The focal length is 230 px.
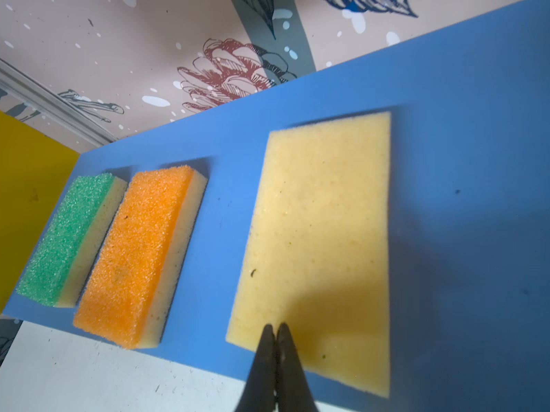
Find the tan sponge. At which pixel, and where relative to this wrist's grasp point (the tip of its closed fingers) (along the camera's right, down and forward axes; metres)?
[321, 232], offset (0.024, -0.037, 0.021)

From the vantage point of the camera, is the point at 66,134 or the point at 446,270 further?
the point at 66,134

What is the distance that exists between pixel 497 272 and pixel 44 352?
2.143 ft

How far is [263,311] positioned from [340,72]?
6.44 inches

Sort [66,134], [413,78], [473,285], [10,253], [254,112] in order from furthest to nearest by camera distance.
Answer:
[66,134] → [10,253] → [254,112] → [413,78] → [473,285]

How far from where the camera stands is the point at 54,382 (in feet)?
1.27

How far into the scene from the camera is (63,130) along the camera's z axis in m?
0.60

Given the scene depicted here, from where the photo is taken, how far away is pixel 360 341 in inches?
3.73

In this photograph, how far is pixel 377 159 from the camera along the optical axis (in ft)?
0.39

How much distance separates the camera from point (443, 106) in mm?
128

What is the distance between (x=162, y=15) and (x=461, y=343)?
489mm

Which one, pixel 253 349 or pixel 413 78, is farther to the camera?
pixel 413 78

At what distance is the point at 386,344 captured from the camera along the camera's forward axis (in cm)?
9.2

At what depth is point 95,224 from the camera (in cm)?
21.8

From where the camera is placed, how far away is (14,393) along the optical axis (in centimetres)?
42.1

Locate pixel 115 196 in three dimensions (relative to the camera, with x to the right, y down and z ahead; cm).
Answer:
(-16.0, -0.9, 23.2)

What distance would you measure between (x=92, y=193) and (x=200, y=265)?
15.6 cm

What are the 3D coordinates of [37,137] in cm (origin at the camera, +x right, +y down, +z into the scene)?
(-30.2, -8.2, 29.4)
